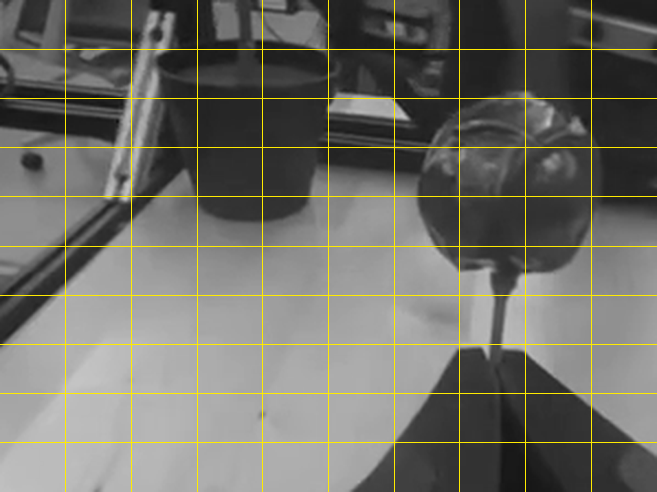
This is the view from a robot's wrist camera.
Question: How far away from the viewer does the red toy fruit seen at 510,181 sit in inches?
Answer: 3.7 in

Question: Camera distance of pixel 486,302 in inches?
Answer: 16.5 in

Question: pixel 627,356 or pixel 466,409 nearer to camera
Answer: Pixel 466,409

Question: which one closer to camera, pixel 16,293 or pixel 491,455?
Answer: Pixel 491,455

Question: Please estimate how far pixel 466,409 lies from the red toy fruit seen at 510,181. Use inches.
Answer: 1.3 in

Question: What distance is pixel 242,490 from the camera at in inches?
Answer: 11.6 in

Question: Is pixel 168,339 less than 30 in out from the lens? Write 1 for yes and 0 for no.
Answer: 1

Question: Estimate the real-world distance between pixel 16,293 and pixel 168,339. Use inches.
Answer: 4.0 in

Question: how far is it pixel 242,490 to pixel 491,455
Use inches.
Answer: 9.7 in

